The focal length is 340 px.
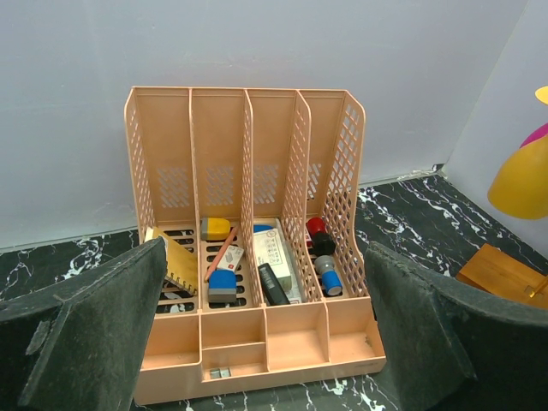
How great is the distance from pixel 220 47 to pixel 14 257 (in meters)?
0.493

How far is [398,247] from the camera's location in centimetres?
65.2

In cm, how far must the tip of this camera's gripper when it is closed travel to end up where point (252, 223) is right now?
34.6

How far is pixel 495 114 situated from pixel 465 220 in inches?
10.30

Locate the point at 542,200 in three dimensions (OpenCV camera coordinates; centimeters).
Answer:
(37.5, -1.0, 45.2)

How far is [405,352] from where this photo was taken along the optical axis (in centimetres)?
10.3

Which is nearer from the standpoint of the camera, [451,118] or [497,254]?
[497,254]

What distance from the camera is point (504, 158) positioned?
0.756m

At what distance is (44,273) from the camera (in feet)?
1.779

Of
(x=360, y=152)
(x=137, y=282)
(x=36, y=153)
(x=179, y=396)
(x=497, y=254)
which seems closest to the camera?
(x=137, y=282)

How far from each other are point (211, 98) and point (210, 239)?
0.826 ft

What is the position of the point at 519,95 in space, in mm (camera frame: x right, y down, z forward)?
(538, -240, 709)

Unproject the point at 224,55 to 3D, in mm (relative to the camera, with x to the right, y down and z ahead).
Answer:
(-71, -250, 547)

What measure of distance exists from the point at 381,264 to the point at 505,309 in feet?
0.174

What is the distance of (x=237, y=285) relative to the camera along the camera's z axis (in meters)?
0.543

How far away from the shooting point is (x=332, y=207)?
0.605 m

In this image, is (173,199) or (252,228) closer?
(252,228)

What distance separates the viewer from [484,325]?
6.6 centimetres

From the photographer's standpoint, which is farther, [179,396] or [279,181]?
[279,181]

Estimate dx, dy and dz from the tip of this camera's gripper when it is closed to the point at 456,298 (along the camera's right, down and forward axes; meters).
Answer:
(0.048, 0.003, -0.068)

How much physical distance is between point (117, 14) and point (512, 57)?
2.558 feet

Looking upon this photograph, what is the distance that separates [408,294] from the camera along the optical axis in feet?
0.333

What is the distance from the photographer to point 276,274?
0.506 meters

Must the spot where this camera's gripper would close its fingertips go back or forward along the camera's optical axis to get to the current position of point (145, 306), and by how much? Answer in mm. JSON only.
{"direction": "back", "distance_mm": 23}

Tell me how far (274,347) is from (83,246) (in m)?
0.386

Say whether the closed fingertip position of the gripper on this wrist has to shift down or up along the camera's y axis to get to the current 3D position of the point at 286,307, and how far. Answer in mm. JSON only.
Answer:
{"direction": "down", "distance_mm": 108}

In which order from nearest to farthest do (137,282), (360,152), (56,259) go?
(137,282) < (360,152) < (56,259)
